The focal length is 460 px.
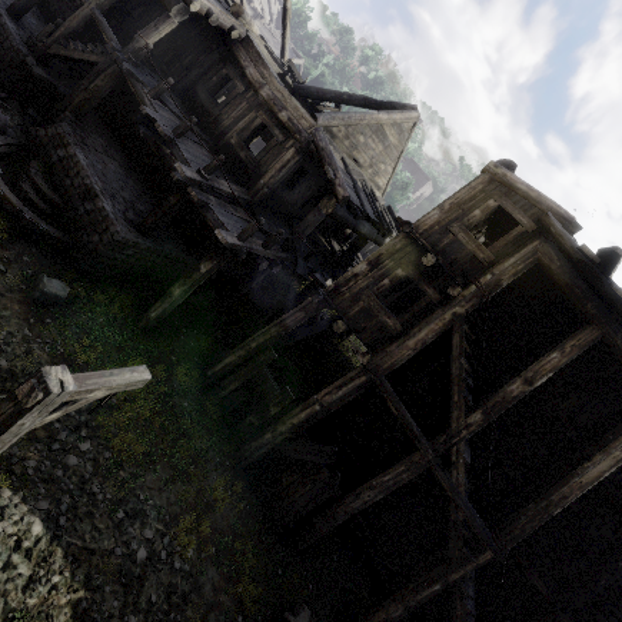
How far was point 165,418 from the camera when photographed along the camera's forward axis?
11.3 m

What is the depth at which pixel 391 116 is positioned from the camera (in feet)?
50.6

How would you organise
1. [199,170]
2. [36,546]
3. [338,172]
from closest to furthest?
1. [36,546]
2. [199,170]
3. [338,172]

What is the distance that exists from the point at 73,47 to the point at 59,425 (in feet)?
37.2

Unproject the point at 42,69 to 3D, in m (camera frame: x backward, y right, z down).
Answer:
(-14.51, -8.42, -7.70)

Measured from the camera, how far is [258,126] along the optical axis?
1414 centimetres

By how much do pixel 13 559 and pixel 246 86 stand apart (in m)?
13.2

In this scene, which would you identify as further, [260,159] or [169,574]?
[260,159]

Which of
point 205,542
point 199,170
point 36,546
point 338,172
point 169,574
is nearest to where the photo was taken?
point 36,546

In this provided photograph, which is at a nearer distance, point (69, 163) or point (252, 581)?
point (252, 581)

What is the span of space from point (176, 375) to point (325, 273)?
6614 millimetres

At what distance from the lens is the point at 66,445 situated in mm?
9417

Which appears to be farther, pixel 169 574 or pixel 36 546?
pixel 169 574

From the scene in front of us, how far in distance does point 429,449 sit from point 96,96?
1361cm

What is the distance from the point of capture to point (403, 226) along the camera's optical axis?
11.1 m

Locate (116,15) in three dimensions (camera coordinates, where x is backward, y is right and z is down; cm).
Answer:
(-1647, -708, -1093)

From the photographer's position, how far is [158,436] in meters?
11.0

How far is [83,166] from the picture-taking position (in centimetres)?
1236

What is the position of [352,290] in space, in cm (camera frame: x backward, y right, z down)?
(-1176, 112, -57)

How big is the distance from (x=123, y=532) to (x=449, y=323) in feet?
26.1

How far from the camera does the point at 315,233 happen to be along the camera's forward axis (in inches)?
732

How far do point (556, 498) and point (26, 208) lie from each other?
14004 mm

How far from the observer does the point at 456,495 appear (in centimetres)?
1059
